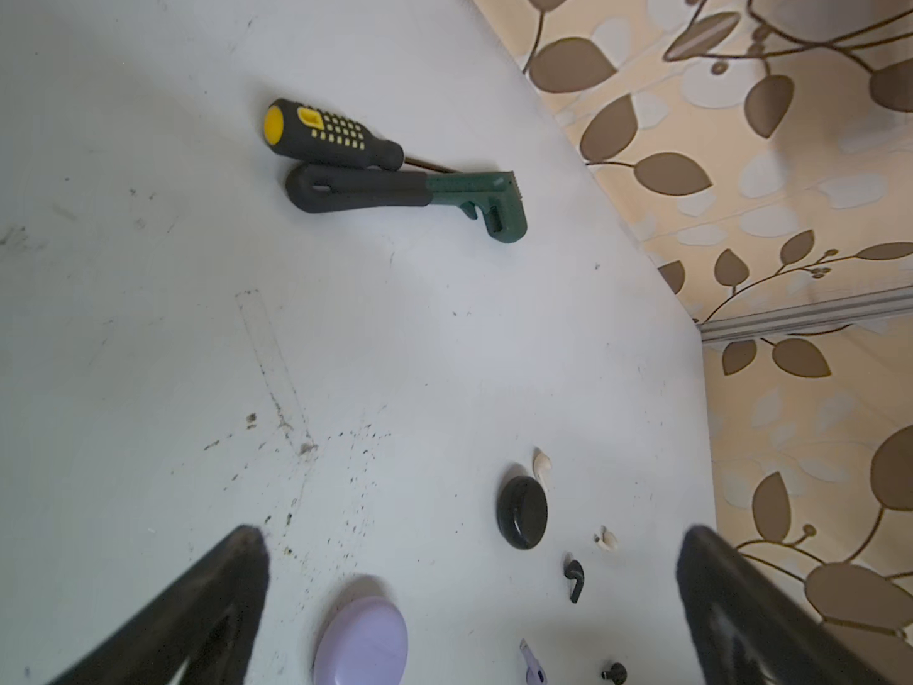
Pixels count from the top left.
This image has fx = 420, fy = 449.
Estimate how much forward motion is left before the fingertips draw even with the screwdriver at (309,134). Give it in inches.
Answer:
Roughly 7.2 in
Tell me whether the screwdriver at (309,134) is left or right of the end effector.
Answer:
Left
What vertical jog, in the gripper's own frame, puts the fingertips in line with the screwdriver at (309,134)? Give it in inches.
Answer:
Up by 2.6 in
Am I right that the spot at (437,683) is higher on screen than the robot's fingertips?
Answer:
No
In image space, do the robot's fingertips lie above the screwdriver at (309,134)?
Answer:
No
